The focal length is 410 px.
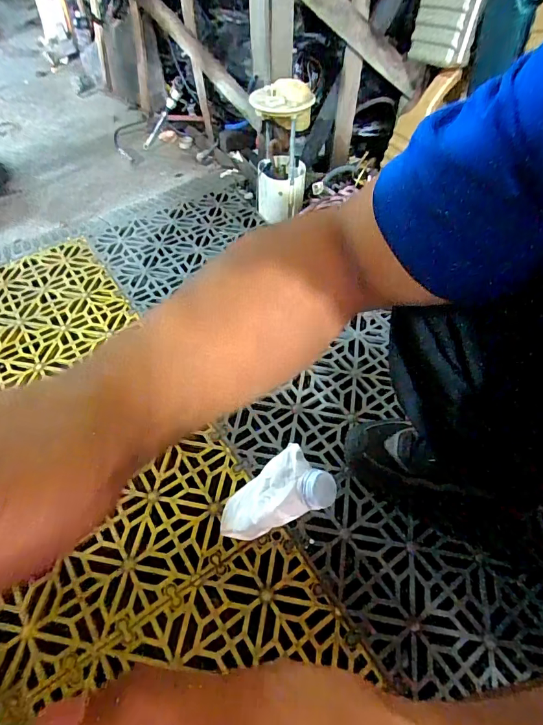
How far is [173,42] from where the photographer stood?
1.02 meters

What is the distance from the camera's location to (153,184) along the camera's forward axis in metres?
1.11

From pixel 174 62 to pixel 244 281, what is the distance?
1.16 meters

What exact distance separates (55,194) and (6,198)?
0.13m

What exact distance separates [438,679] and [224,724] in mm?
503

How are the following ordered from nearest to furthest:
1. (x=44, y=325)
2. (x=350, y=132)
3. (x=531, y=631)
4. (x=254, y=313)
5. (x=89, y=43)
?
(x=254, y=313) < (x=531, y=631) < (x=44, y=325) < (x=350, y=132) < (x=89, y=43)

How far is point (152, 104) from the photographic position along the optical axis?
47.36 inches

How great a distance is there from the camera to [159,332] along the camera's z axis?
179 millimetres

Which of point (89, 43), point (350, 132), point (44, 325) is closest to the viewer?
point (44, 325)

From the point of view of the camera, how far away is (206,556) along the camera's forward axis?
552mm

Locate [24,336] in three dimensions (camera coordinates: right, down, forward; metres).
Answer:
(-0.465, -0.048, 0.776)

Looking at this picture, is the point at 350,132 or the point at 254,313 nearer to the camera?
the point at 254,313

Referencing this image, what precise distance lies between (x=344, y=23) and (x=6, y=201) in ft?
3.11

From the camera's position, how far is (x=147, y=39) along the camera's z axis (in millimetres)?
1054

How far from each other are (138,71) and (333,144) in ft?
2.03

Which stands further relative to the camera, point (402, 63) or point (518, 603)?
point (402, 63)

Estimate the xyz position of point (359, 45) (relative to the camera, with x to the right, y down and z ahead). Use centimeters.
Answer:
(18.8, -67.8, 88.4)

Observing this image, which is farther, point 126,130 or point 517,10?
point 126,130

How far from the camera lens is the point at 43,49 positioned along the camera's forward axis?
1.62 metres

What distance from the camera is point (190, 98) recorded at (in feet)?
3.78

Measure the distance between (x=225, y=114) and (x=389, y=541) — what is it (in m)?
1.13

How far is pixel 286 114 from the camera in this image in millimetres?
786

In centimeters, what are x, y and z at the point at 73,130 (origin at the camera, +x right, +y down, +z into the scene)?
(-62.8, -73.5, 130.9)
